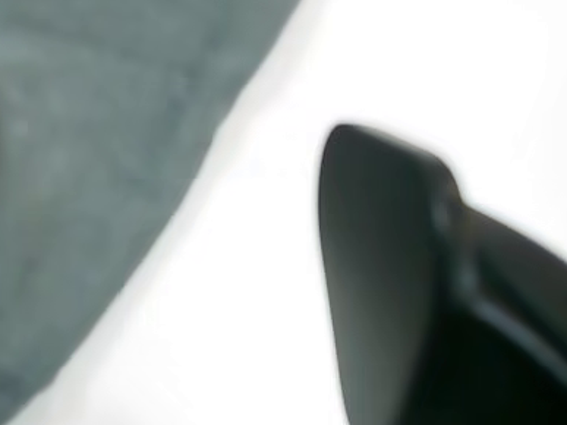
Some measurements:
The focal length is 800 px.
- depth reading for the spot at pixel (479, 309): 0.082 meters.
- farther-by the spot at pixel (242, 348) vs the spot at pixel (498, 358): 0.107 meters.
- estimated depth of the spot at pixel (113, 378): 0.175 meters.
- dist the spot at pixel (454, 257) to the spot at pixel (44, 293): 0.107 meters.
